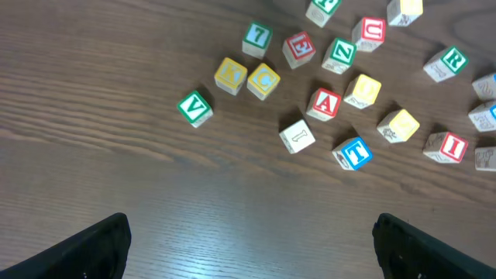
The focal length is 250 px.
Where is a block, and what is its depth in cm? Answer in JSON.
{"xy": [231, 72], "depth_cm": 30.2}
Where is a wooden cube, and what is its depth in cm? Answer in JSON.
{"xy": [264, 80], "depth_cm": 30.3}
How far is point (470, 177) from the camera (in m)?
0.338
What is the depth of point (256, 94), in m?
0.321
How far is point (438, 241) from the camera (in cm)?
7.1
